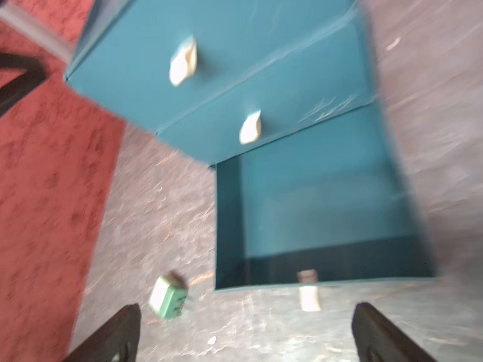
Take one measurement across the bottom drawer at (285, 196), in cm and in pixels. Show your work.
Physical size ≈ 19.8 cm
Opposite edges: (217, 201), (405, 189)
Apparent size = √((405 - 217)² + (201 - 189)²) = 188 px
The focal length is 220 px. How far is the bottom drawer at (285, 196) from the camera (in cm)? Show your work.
Distance = focal length × physical size / apparent size = 220 × 19.8 / 188 = 23.2 cm
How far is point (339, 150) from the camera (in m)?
0.257
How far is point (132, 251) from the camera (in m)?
0.436
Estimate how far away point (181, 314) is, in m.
0.321
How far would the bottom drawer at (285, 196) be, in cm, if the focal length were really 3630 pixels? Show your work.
Distance = focal length × physical size / apparent size = 3630 × 19.8 / 188 = 382.3 cm
